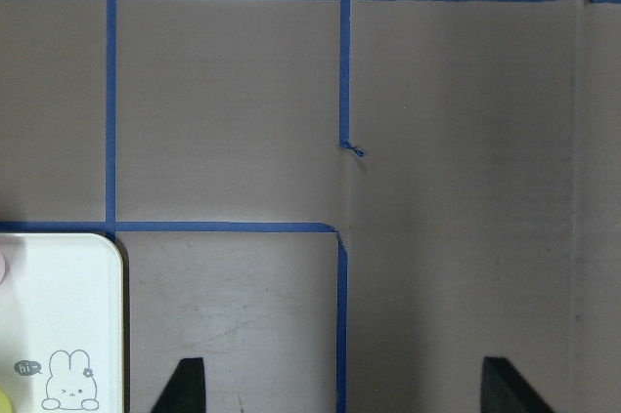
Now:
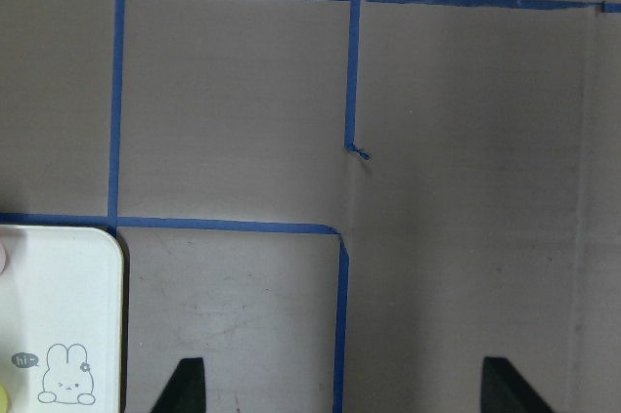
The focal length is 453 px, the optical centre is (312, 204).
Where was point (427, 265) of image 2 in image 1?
[426, 259]
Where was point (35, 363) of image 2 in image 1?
[38, 371]
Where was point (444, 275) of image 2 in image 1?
[443, 270]
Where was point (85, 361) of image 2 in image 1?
[88, 367]
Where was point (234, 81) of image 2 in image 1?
[227, 83]
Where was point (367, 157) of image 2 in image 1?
[362, 154]
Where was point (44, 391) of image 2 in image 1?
[48, 398]
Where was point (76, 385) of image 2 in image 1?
[80, 391]
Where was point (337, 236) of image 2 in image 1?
[335, 234]
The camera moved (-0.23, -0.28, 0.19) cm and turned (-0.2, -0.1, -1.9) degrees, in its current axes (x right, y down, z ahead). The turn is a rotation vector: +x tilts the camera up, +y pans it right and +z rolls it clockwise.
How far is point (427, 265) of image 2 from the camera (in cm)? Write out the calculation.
In image 1: (426, 259)
Lens distortion: small
Without the rotation = (426, 259) rotated by (0.2, 0.1, 1.9) degrees = (425, 261)
Shift in y = 261 − 265 = -4 px, too small to triangulate
Depth by eye ≈ 46.6 cm
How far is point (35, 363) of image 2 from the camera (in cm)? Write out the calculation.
In image 1: (38, 371)
Lens distortion: small
Without the rotation = (38, 371) rotated by (0.2, 0.1, 1.9) degrees = (34, 360)
Shift in y = 360 − 363 = -3 px, too small to triangulate
Depth by eye ≈ 46.6 cm
